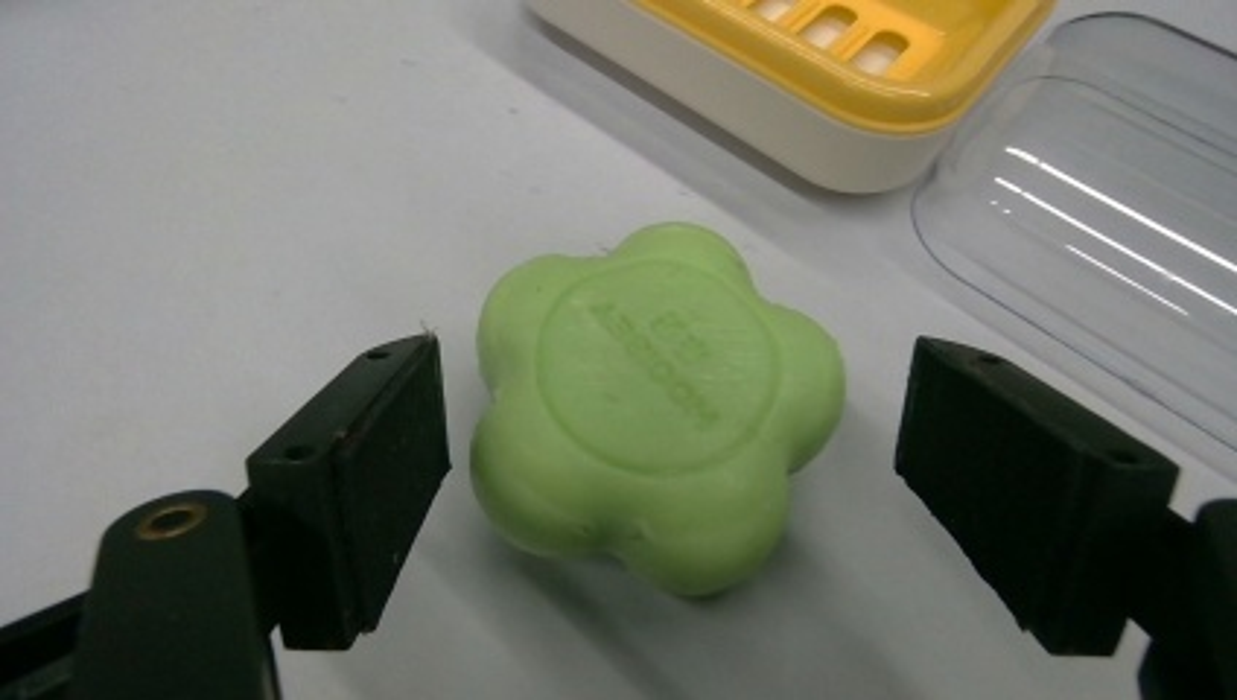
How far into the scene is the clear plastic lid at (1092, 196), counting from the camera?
Roughly 0.169 m.
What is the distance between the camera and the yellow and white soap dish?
Roughly 0.135 m.
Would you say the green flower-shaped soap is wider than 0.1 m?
No.
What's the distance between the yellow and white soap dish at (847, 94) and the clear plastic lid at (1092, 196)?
Roughly 0.087 m.
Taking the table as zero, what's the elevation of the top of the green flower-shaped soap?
Roughly 0.036 m.
